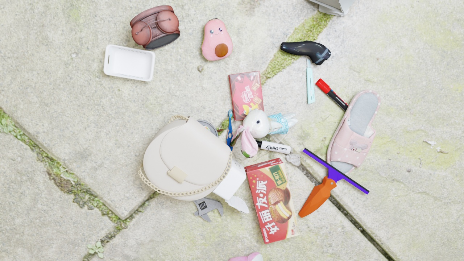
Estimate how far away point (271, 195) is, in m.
0.966
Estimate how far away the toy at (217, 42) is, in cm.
91.0
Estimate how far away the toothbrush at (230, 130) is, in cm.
97.4
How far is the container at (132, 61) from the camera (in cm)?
90.5
